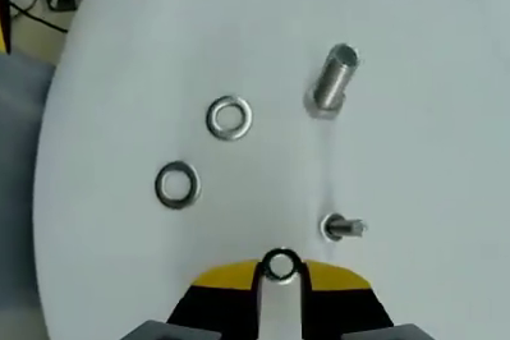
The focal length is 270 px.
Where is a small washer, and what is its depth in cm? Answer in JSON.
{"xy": [228, 101], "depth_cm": 20.6}
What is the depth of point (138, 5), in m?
0.238
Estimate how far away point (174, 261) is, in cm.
17.1
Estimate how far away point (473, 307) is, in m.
0.159
